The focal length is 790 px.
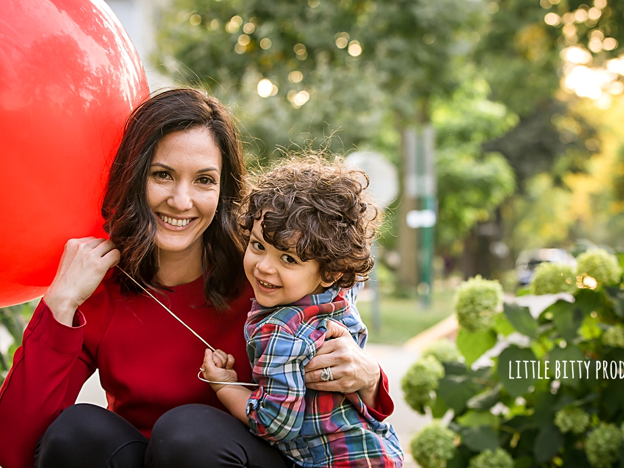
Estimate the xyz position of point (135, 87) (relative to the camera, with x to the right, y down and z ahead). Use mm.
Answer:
(-413, -342, 1849)

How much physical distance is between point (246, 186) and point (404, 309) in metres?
14.2

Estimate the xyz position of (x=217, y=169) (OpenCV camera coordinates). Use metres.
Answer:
(-0.22, -0.15, 1.86)

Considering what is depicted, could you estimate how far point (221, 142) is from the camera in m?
1.89

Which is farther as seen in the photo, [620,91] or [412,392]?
[620,91]

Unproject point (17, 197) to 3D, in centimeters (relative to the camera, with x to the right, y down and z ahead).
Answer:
(-62, -8, 165)

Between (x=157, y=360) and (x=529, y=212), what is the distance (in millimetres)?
39425

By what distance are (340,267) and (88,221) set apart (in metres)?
0.58

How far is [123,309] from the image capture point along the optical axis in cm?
190

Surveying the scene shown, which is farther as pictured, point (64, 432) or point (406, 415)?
point (406, 415)

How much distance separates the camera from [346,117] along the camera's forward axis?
40.3 ft

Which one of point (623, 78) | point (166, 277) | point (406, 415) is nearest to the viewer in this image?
point (166, 277)

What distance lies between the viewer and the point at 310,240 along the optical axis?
1.70 meters

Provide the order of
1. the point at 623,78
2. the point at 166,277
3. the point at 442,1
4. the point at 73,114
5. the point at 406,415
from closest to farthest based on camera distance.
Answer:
the point at 73,114 → the point at 166,277 → the point at 406,415 → the point at 442,1 → the point at 623,78

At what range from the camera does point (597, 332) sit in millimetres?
3138

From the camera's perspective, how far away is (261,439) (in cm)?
176

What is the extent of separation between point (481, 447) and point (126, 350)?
5.47ft

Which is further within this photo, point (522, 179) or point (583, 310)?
point (522, 179)

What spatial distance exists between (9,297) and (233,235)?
22.1 inches

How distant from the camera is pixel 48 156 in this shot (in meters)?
1.65

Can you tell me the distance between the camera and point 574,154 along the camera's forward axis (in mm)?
29253

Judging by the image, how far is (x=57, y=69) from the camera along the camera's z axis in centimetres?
165

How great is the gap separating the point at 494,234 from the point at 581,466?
3213 cm
